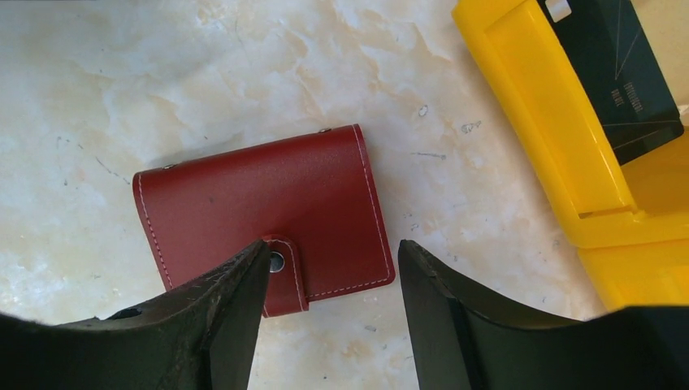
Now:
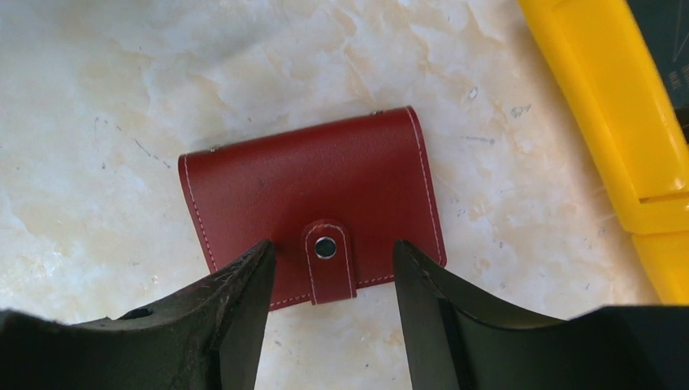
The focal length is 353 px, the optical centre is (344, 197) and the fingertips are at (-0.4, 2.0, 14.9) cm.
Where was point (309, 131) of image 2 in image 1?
[260, 149]
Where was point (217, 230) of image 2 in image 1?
[170, 245]
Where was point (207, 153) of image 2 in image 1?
[161, 170]
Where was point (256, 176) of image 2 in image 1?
[208, 193]
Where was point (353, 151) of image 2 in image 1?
[301, 168]
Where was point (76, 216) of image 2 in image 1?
[39, 231]
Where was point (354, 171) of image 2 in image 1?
[302, 187]
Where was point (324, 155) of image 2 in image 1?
[275, 172]
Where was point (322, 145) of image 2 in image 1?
[270, 163]
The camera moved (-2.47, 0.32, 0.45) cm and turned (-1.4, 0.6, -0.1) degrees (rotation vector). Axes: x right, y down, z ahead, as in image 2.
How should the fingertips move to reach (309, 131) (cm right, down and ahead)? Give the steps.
Same point in image 1: (260, 149)
Lens distortion: small
Without the rotation = (260, 149) rotated by (1.4, -0.6, 0.1) degrees = (256, 140)
Shift in x = 256 - 309 = -53 px
Pixels from centre = 256 - 344 = -88 px
Depth = (focal length * move right - pixels from centre * move ahead) / shift = (353 * (-2.47) - (-88) * 0.45) / (-53) = (-871.91 - (-39.6)) / (-53) = -832.31 / (-53) = 15.7 cm
Right of the camera = (x - centre x) * depth / focal length = (309 - 344) * 15.7 / 353 = -1.6 cm
Down from the camera = (y - centre y) * depth / focal length = (131 - 197) * 15.7 / 353 = -2.9 cm
Offset = (right, down, depth) - fingertips = (-1.6, -2.9, 15.7) - (-0.4, 2.0, 14.9) = (-1.2, -4.9, 0.8) cm
If I closed now, would that point be between the fingertips? no
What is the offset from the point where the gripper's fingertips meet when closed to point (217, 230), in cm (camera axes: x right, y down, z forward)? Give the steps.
Same point in image 1: (170, 245)
Lens distortion: small
Without the rotation = (170, 245) rotated by (1.4, -0.6, 0.1) degrees = (166, 236)
Shift in x = 166 - 217 = -51 px
Pixels from centre = 166 - 344 = -178 px
Depth = (focal length * move right - pixels from centre * move ahead) / shift = (353 * (-2.47) - (-178) * 0.45) / (-51) = (-871.91 - (-80.1)) / (-51) = -791.81 / (-51) = 15.5 cm
Right of the camera = (x - centre x) * depth / focal length = (217 - 344) * 15.5 / 353 = -5.6 cm
Down from the camera = (y - centre y) * depth / focal length = (230 - 197) * 15.5 / 353 = 1.4 cm
Offset = (right, down, depth) - fingertips = (-5.6, 1.4, 15.5) - (-0.4, 2.0, 14.9) = (-5.2, -0.6, 0.6) cm
If I closed now, would that point be between the fingertips? no
